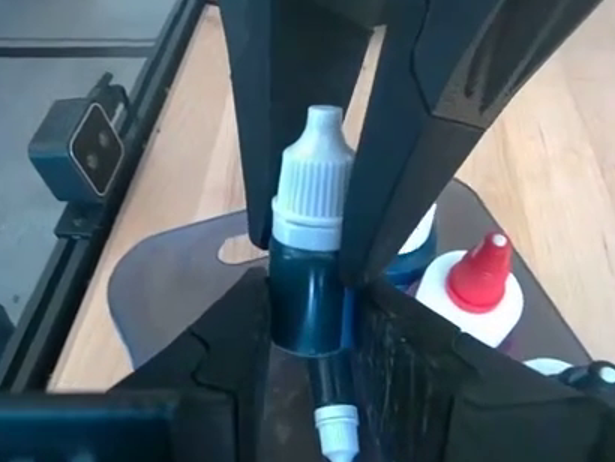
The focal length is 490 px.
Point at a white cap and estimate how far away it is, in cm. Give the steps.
Position in the image: (318, 156)
Endpoints: (302, 248), (325, 105)
Apparent size = √((325 - 302)² + (248 - 105)²) = 145 px
Actual size ≈ 2.9 cm
Depth = focal length · actual size / apparent size = 490 · 2.9 / 145 = 9.8 cm
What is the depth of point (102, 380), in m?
0.225
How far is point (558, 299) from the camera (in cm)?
22.6
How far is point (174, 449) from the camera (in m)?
0.035
